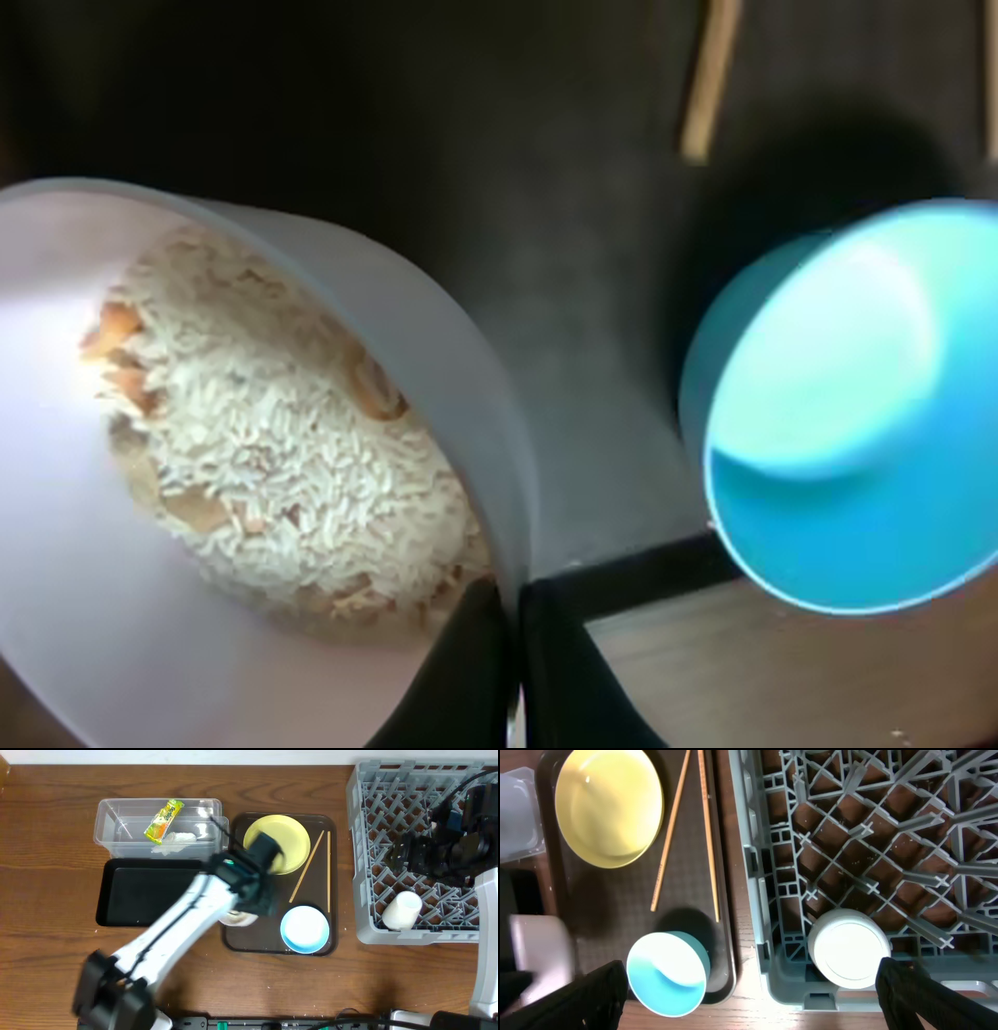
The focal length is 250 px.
more remote of the white cup @ (848, 948) and the surface at (544, 792): The surface at (544, 792)
nearer item, the surface at (879, 942) vs the surface at (798, 890): The surface at (879, 942)
depth of the surface at (526, 767): 0.404 m
